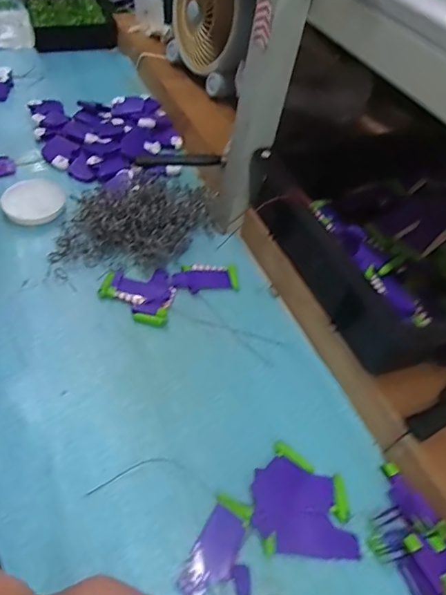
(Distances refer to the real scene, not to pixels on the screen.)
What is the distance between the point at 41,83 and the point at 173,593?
3.143ft

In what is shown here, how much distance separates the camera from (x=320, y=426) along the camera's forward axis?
1.722 feet

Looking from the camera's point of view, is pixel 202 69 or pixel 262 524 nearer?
pixel 262 524

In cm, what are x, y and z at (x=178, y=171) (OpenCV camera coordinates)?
(-7.6, -21.2, 76.9)

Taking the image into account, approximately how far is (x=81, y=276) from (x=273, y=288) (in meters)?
0.263

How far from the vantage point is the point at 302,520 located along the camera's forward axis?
1.512ft

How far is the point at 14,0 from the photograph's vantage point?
1186 millimetres

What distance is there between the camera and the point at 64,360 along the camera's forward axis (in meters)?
0.532

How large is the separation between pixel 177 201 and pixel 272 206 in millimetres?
175

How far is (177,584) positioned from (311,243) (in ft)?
1.192

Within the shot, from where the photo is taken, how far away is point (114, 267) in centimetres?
63.0

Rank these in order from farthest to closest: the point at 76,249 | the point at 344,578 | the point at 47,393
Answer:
1. the point at 76,249
2. the point at 47,393
3. the point at 344,578

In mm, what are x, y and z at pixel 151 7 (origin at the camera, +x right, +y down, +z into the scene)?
(-157, -637, 976)

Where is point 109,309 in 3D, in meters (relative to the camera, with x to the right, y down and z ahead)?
(-0.147, 0.015, 0.588)

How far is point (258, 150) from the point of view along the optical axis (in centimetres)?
59.6

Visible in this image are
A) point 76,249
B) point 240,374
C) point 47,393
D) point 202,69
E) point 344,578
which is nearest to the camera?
point 344,578

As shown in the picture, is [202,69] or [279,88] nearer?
[279,88]

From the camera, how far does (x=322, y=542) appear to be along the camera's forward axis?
1.492ft

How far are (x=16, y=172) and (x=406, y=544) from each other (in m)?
0.718

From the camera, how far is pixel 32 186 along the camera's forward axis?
2.299 ft

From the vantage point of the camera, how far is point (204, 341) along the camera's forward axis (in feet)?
1.895

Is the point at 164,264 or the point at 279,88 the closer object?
the point at 279,88

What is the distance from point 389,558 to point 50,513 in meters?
0.314
